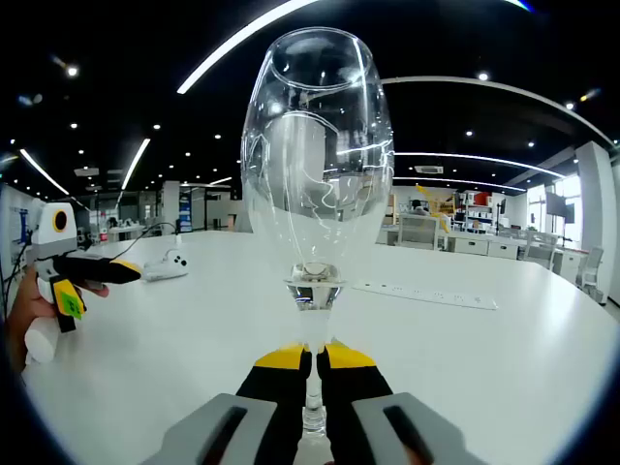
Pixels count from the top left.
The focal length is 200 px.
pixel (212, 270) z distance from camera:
0.49 metres.
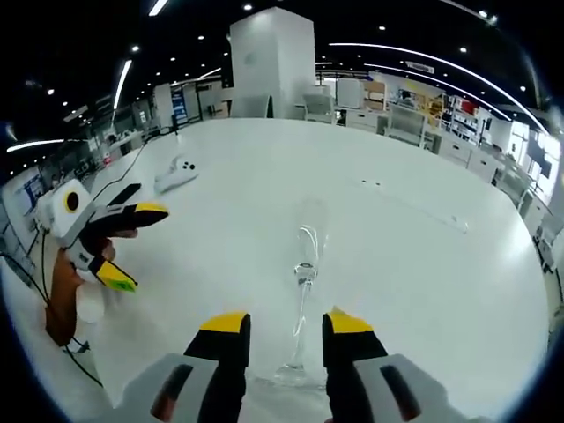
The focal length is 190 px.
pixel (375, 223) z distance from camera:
0.29 metres.
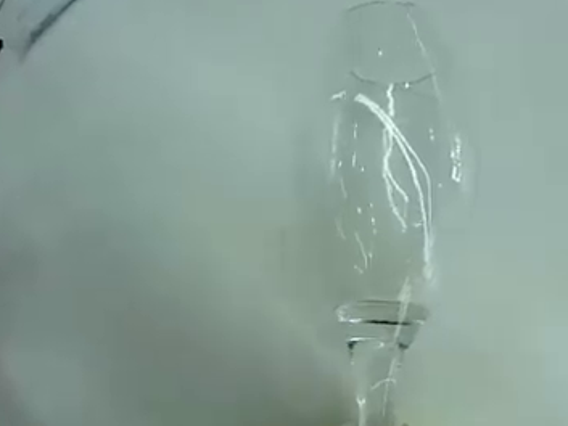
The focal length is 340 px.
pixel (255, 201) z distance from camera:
0.14 metres.
